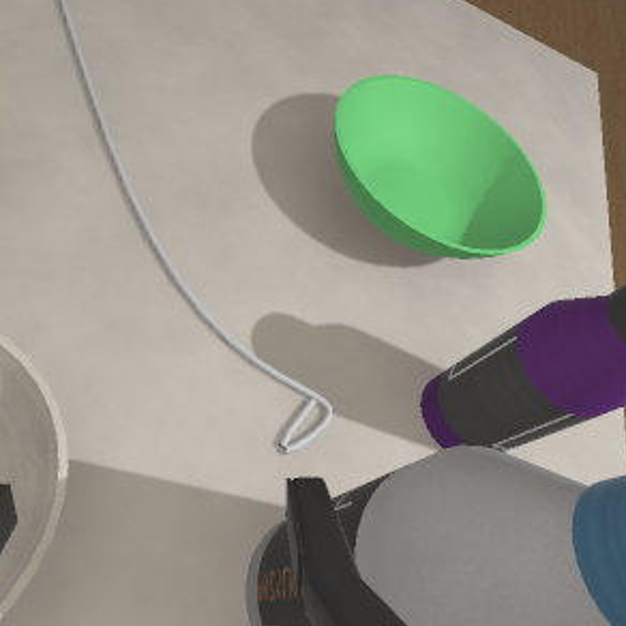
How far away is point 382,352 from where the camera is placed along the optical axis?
28.6 cm

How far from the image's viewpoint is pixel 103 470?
195mm

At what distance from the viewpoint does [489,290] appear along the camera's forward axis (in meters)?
0.35

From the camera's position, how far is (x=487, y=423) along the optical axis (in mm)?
243

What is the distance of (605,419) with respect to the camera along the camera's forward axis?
32.9 cm

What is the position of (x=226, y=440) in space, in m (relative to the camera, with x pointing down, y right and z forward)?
(0.058, -0.040, 0.223)

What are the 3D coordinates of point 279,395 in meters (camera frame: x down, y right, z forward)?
(0.041, -0.018, 0.246)

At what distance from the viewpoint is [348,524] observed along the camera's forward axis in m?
0.14

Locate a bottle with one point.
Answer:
(547, 582)

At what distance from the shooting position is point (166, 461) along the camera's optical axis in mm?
207

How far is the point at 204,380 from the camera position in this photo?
234 mm
